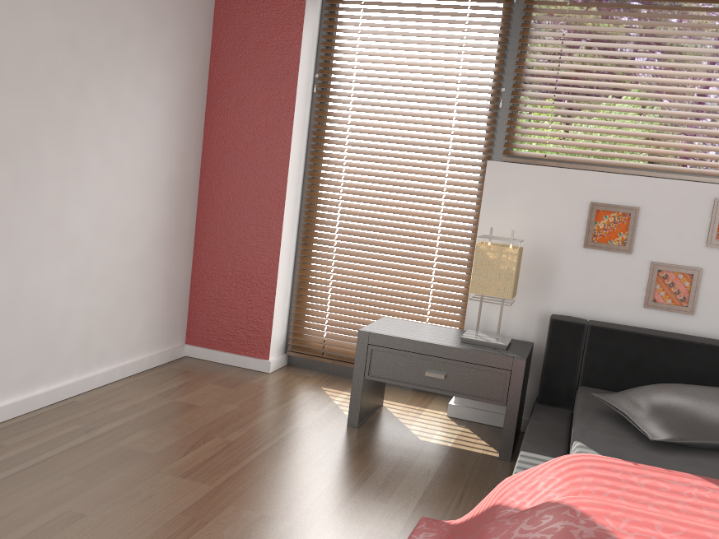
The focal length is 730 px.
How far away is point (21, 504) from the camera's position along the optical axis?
83.1 inches

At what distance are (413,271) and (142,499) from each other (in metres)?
1.89

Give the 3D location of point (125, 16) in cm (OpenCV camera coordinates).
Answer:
(-98, -106, 309)

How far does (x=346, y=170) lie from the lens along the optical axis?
12.4ft

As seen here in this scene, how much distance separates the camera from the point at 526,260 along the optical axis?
3.28 meters

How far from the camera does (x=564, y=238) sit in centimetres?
322

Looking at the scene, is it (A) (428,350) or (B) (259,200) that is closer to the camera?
(A) (428,350)

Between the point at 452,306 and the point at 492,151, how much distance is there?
2.63 feet

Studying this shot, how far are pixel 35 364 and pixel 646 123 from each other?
9.38 ft

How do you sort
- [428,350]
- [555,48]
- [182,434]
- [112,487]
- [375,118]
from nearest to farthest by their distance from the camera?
[112,487], [182,434], [428,350], [555,48], [375,118]

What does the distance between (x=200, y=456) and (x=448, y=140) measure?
1.93m

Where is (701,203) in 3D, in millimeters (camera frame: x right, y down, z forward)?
(1420, -273, 3045)

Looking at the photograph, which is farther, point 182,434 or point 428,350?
point 428,350

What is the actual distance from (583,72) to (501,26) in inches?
18.0

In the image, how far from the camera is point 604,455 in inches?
86.6

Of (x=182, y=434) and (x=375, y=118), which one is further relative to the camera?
(x=375, y=118)

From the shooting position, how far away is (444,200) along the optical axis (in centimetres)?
371

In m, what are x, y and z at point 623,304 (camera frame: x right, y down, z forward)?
(1.14, 0.15, 3.17)

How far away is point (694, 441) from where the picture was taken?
2317 mm

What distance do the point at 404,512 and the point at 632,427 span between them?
854 mm

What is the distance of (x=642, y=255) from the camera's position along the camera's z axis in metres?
3.13

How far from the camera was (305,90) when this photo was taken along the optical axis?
3.75 meters

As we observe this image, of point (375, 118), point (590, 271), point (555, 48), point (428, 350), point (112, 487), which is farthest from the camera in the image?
point (375, 118)
